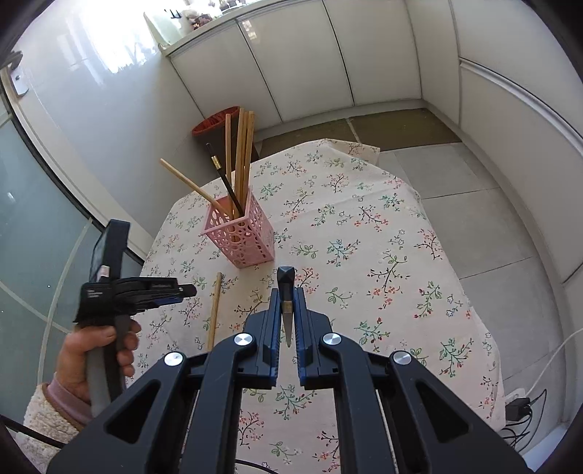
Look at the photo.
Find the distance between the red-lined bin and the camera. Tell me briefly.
83.9 cm from the camera.
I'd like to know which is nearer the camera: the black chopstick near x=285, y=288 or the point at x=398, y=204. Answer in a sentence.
The black chopstick near x=285, y=288 is closest.
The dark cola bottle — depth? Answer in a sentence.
I can't find the dark cola bottle in this picture.
